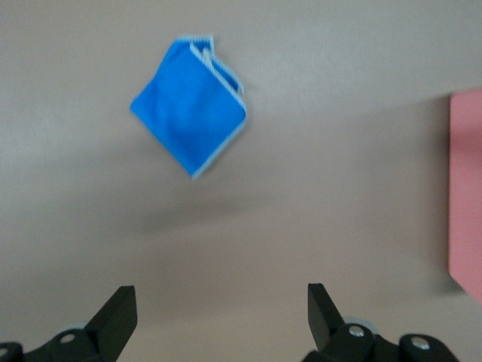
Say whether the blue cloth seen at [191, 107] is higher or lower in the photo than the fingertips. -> higher
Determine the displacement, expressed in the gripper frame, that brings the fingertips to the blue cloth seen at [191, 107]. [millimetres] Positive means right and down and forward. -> (-57, -134, 256)
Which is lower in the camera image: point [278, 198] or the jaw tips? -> the jaw tips
